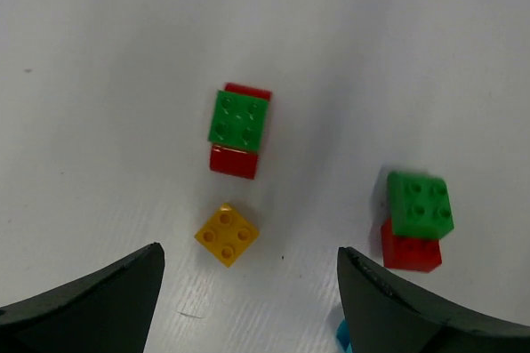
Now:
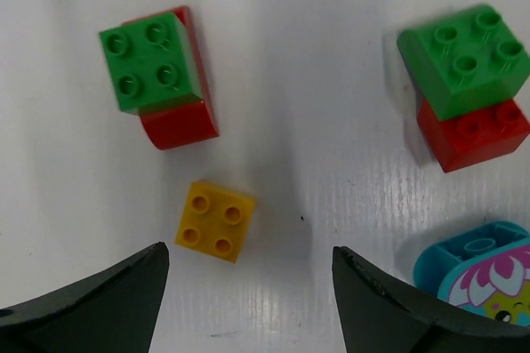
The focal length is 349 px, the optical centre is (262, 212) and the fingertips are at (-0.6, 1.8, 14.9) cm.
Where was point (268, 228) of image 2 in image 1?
[257, 254]
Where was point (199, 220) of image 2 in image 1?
[219, 229]
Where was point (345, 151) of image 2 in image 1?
[329, 227]
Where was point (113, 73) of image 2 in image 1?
[215, 118]
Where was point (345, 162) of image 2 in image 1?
[326, 234]
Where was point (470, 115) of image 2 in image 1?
[411, 239]
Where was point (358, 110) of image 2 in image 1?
[348, 205]
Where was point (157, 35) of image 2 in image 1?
[254, 110]
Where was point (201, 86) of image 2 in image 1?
[259, 146]
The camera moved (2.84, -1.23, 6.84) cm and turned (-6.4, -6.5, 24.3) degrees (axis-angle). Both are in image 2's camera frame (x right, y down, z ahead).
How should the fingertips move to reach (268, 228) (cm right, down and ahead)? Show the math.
Match in image 1: (257, 254)
Lens distortion: small
With the camera's turn undone = (257, 254) rotated by (6.4, 6.5, -24.3) degrees = (305, 206)
Disparity in x = 305 − 268 = 37 px
Pixels from centre = 305 − 262 = 43 px
Depth = (focal length × move right − pixels from centre × move ahead) / disparity = (349 × 2.84 − 43 × 6.84) / 37 = (991.16 − 294.12) / 37 = 697.04 / 37 = 18.8 cm
Right of the camera = (x − centre x) × depth / focal length = (268 − 262) × 18.8 / 349 = 0.3 cm
Down from the camera = (y − centre y) × depth / focal length = (228 − 212) × 18.8 / 349 = 0.9 cm
From the fingertips = (right, down, depth) − fingertips = (0.3, 0.9, 18.8) − (-0.6, 1.8, 14.9) = (0.9, -0.9, 3.9) cm
Is that point where the fingertips would close? no
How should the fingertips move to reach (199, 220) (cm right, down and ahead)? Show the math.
Match in image 1: (219, 229)
Lens distortion: small
With the camera's turn undone = (219, 229) rotated by (6.4, 6.5, -24.3) degrees = (260, 199)
Disparity in x = 260 − 199 = 61 px
Pixels from centre = 260 − 262 = -2 px
Depth = (focal length × move right − pixels from centre × move ahead) / disparity = (349 × 2.84 − (-2) × 6.84) / 61 = (991.16 − (-13.68)) / 61 = 1004.84 / 61 = 16.5 cm
Right of the camera = (x − centre x) × depth / focal length = (199 − 262) × 16.5 / 349 = -3.0 cm
Down from the camera = (y − centre y) × depth / focal length = (220 − 212) × 16.5 / 349 = 0.4 cm
From the fingertips = (right, down, depth) − fingertips = (-3.0, 0.4, 16.5) − (-0.6, 1.8, 14.9) = (-2.4, -1.4, 1.6) cm
Is that point where the fingertips would close? no
